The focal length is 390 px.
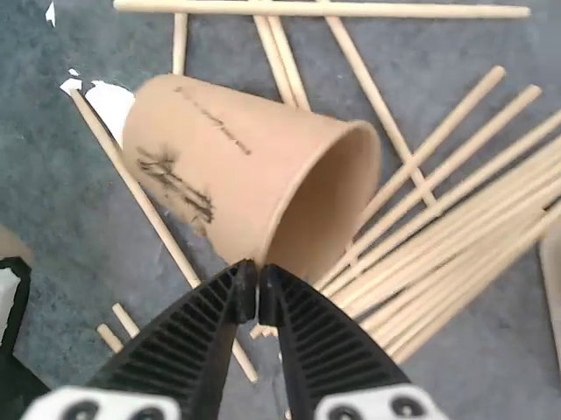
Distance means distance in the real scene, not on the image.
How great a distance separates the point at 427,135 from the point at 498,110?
0.04 m

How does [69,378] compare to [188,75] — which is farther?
[69,378]

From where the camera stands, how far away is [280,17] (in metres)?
0.19

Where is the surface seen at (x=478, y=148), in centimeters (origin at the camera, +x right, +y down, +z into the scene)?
(10.3, -3.4, 21.7)

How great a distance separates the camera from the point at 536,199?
0.727ft

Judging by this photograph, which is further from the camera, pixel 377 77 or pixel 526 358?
pixel 526 358

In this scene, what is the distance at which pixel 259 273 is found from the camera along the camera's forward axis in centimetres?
13.2

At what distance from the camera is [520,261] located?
0.771ft

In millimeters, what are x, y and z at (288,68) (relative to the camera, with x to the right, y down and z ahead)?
(0, -70, 195)

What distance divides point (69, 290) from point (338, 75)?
191 millimetres

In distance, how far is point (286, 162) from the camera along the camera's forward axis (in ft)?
0.43

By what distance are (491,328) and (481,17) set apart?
7.05 inches

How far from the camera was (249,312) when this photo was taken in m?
0.12

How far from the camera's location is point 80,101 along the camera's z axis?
7.84 inches

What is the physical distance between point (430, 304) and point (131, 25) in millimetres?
221

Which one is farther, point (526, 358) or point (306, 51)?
point (526, 358)

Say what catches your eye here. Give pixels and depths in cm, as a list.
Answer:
- cup (237, 167): 14.1 cm

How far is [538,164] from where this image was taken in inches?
8.62
